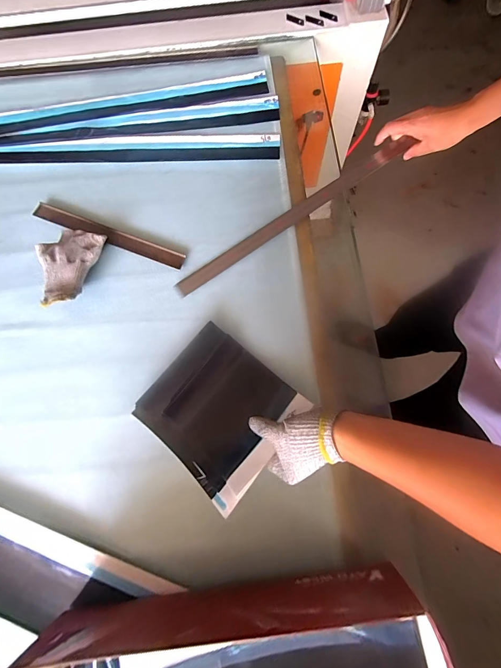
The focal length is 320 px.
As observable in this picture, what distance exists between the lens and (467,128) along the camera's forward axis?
0.439 meters

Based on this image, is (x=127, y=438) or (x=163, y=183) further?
(x=163, y=183)

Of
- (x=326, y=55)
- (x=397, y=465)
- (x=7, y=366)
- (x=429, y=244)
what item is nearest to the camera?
(x=397, y=465)

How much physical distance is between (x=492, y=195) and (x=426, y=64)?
3.161ft

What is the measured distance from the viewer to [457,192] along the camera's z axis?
1277 mm

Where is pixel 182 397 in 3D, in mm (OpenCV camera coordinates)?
(-95, 81, 474)

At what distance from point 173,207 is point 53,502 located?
47.0 centimetres

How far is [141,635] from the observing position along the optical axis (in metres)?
0.383

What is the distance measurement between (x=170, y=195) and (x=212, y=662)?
24.36 inches

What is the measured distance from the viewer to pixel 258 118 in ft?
1.814

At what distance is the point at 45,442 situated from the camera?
50.5 cm

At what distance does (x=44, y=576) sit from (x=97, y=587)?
7.2 centimetres

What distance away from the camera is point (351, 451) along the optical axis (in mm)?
365

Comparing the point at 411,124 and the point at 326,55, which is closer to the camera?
the point at 411,124

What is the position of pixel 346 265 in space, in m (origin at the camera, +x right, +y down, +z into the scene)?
(0.406, -0.304, 1.340)

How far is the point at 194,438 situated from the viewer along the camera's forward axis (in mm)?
467

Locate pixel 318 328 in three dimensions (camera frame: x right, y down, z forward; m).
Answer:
(0.105, -0.014, 0.507)

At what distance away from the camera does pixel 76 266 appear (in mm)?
491

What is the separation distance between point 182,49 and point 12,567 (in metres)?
0.913

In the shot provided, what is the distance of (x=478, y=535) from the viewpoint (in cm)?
30.8

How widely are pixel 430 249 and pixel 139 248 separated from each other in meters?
1.280

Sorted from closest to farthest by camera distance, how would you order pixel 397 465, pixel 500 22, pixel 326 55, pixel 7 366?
pixel 397 465 < pixel 7 366 < pixel 326 55 < pixel 500 22

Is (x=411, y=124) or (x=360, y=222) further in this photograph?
(x=360, y=222)
